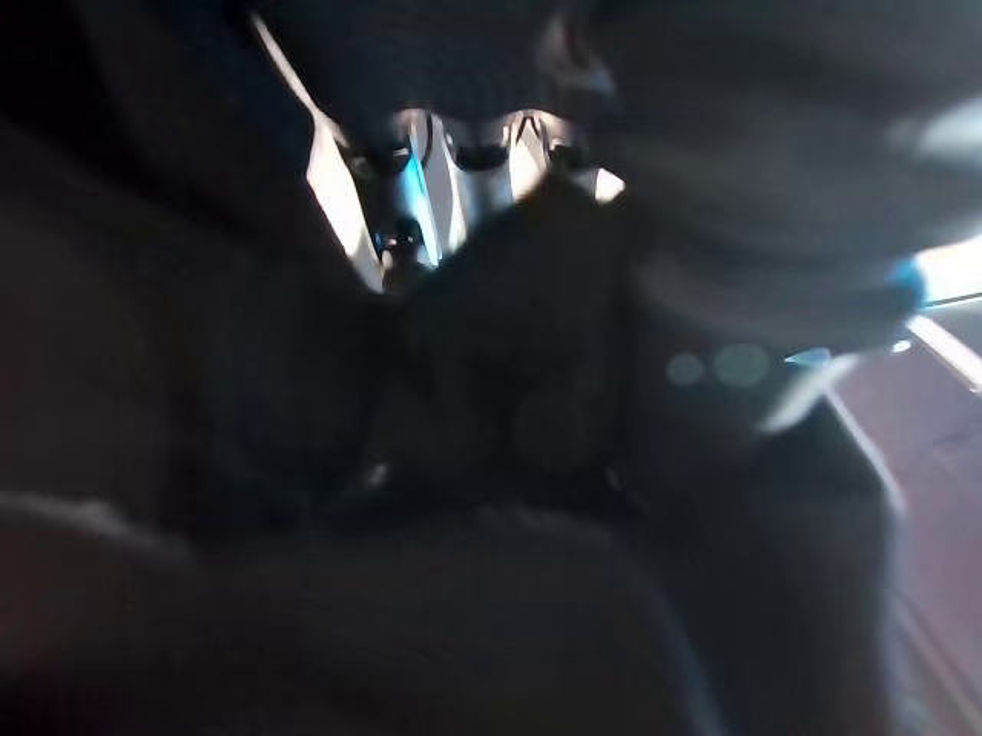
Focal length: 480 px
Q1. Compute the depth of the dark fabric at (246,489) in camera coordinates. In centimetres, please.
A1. 7.7 cm

